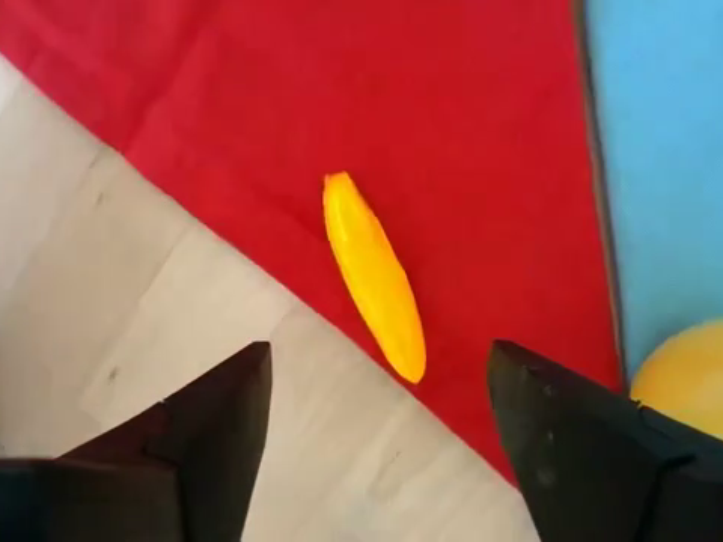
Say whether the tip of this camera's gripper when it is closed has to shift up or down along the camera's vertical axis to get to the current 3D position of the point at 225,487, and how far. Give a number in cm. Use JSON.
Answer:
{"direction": "down", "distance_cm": 2.0}

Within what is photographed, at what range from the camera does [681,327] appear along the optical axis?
0.469 feet

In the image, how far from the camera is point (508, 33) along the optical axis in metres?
0.15

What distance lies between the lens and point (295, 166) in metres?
0.16

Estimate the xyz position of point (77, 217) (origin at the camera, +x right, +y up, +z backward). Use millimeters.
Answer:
(-105, 20, -173)

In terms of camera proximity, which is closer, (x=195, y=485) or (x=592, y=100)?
(x=195, y=485)

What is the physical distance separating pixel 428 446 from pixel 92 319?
0.414 feet

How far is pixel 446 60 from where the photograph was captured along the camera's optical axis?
15.3cm

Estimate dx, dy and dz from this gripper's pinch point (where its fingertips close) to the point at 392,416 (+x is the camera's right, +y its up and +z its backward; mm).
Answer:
(8, -26, -46)

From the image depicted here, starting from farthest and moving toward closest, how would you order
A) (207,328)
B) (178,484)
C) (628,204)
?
(207,328) → (628,204) → (178,484)

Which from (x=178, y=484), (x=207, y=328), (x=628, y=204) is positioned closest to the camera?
(x=178, y=484)

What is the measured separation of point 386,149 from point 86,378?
0.442 ft

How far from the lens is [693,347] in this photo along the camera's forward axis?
5.06 inches

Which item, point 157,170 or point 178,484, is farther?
point 157,170

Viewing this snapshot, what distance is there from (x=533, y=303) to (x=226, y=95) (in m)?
0.12

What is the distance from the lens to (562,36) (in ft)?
0.49

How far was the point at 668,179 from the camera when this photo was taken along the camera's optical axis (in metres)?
0.14

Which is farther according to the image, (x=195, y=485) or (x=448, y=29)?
(x=448, y=29)

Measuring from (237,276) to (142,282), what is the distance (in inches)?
1.43

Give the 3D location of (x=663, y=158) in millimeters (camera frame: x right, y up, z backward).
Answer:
(85, 32, -145)

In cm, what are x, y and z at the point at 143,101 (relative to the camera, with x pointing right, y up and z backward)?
(-7.8, 6.1, -16.9)

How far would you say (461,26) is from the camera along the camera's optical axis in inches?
6.02

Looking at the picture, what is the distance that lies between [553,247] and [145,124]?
14.2cm

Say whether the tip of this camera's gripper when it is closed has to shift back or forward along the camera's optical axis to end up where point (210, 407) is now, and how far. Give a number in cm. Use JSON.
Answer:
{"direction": "back", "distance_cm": 3.1}

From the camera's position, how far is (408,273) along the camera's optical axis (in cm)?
15.3

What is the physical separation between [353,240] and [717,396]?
0.314ft

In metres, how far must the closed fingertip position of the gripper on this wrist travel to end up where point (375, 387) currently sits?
0.05
